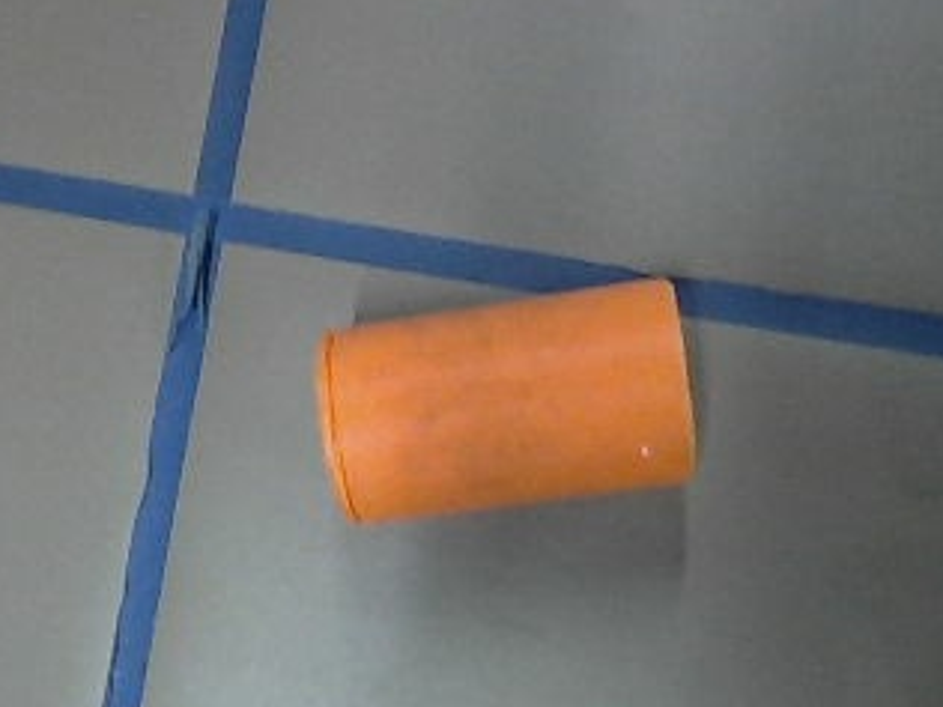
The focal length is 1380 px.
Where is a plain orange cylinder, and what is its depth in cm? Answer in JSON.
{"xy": [556, 395], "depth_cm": 29.4}
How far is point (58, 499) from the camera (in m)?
0.358
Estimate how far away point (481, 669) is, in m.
0.343
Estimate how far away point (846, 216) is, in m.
0.331
